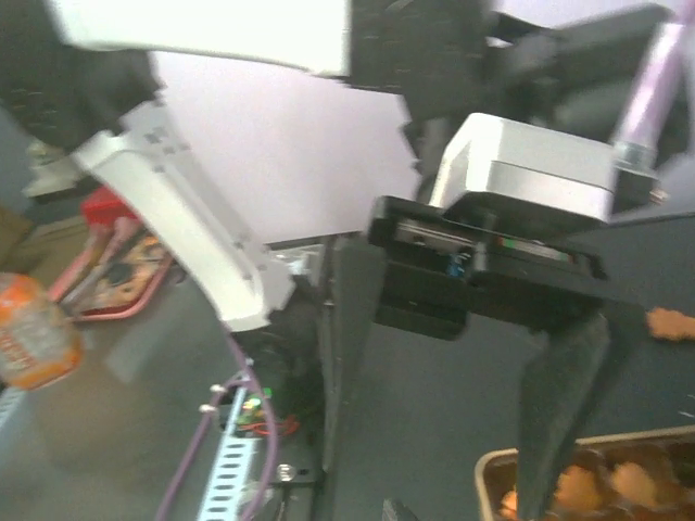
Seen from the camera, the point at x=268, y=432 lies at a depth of 46.8 centimetres.
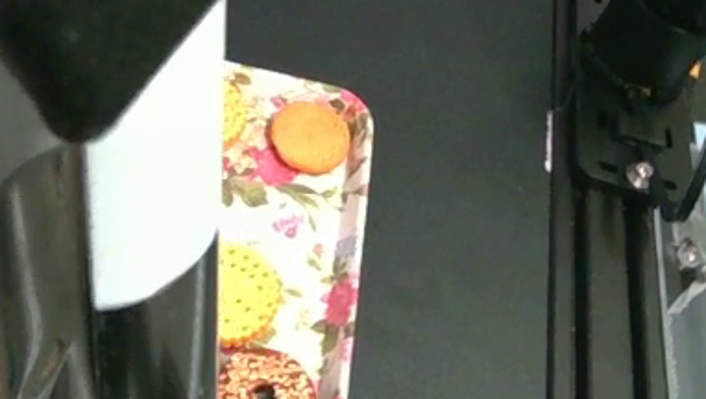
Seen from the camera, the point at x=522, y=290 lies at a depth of 40.8 centimetres.
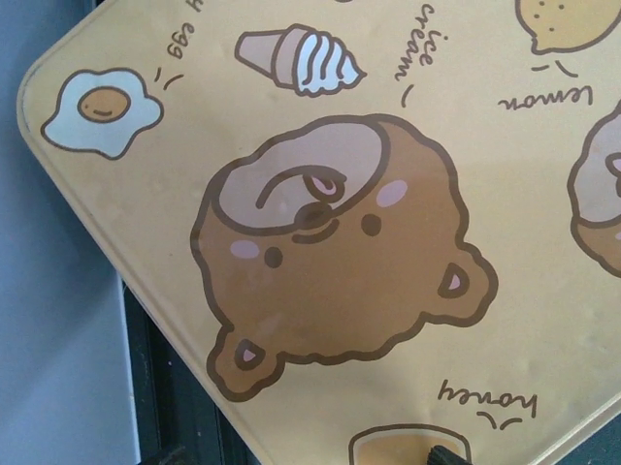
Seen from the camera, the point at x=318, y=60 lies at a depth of 12.8 centimetres.
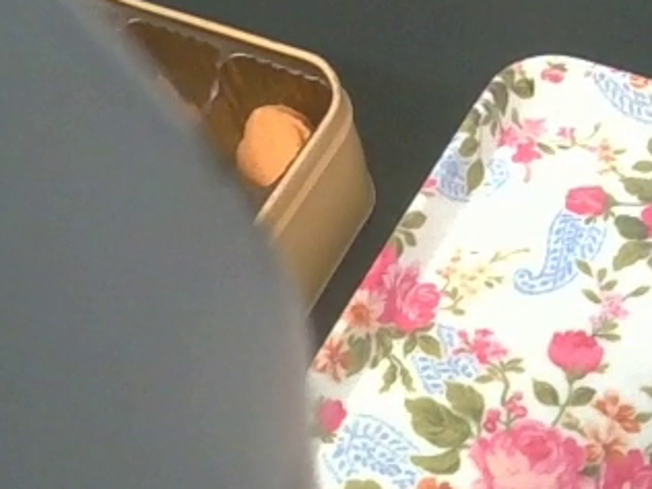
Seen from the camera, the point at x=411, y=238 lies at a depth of 28.5 centimetres.
